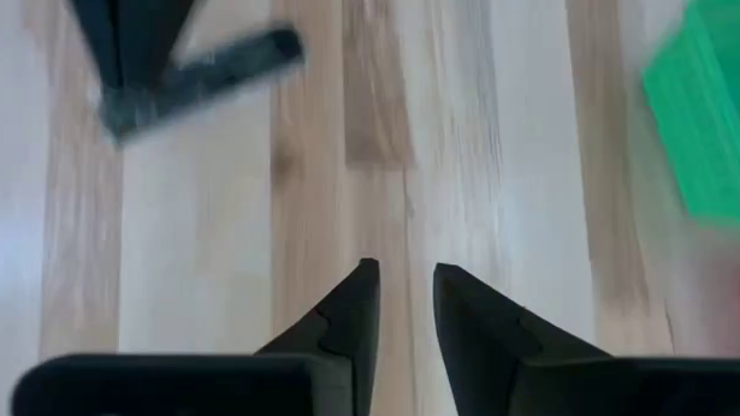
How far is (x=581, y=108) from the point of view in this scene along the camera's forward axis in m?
0.222

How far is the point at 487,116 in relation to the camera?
8.81 inches

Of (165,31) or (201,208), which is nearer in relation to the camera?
(165,31)

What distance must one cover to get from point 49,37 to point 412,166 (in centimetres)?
23.7

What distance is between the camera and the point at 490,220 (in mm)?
217

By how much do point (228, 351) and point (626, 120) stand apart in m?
0.258

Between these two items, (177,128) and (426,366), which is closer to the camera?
(426,366)

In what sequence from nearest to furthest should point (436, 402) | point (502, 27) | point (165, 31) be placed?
1. point (165, 31)
2. point (436, 402)
3. point (502, 27)

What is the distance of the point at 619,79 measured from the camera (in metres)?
0.222

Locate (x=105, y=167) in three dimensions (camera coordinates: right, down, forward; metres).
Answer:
(-0.157, -0.024, 0.230)

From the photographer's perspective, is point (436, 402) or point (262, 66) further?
point (262, 66)

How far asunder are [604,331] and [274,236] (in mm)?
187

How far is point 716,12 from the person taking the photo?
0.174m

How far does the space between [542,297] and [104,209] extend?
254 millimetres

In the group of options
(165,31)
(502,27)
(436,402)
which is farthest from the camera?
(502,27)

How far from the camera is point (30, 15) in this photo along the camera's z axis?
24.2cm

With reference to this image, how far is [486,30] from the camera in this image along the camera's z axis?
9.02 inches

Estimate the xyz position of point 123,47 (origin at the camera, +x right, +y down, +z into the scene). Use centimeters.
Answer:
(-6.3, -4.1, 9.9)

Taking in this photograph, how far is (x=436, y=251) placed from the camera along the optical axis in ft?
0.712

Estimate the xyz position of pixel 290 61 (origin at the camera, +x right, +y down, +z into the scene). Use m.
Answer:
(-0.047, -0.087, 0.232)

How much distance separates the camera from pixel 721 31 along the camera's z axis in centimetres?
18.8

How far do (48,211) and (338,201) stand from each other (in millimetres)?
172

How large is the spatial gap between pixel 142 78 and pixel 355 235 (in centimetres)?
13.7
